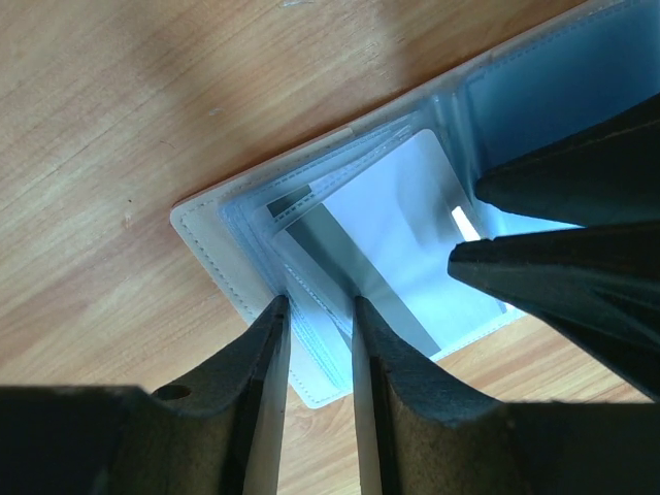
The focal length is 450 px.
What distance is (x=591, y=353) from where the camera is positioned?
0.115 meters

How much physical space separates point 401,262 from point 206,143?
0.070m

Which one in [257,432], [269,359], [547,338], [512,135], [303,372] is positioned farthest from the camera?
[547,338]

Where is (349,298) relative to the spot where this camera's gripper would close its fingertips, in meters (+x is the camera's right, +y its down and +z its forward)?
(0.010, -0.002, 0.000)

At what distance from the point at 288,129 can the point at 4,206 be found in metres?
0.080

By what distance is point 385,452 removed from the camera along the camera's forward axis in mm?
67

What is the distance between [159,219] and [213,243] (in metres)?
0.017

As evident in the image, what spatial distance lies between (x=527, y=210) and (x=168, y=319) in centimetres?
12.0

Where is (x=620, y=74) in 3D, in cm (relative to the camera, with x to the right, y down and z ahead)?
(8.7, -5.2, 13.4)

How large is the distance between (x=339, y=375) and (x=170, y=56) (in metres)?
0.125

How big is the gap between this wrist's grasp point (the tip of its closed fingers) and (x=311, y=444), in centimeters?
8.8

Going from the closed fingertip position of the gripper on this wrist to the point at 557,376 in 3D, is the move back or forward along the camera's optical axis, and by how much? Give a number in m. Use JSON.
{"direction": "forward", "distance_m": 0.062}

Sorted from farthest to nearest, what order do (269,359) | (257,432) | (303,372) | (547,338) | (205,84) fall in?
(547,338)
(303,372)
(205,84)
(269,359)
(257,432)

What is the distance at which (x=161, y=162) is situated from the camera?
0.121m

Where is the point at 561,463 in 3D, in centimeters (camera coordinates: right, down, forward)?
(1.6, 1.5, 3.0)

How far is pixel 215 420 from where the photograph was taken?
0.043m

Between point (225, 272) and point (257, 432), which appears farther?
point (225, 272)

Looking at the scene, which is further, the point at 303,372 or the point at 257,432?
the point at 303,372

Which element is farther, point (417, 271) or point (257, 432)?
point (417, 271)

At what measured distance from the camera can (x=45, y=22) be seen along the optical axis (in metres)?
0.100

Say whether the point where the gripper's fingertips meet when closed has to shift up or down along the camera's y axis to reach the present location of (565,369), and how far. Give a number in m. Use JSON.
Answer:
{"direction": "down", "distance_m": 0.039}

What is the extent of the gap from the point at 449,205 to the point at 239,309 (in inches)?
2.99

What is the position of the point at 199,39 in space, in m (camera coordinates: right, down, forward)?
(-0.032, -0.051, 0.108)

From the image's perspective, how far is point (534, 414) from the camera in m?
0.032

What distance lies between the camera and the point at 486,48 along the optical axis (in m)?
0.123

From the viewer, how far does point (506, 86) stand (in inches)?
5.05

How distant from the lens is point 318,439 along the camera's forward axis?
19.9 cm
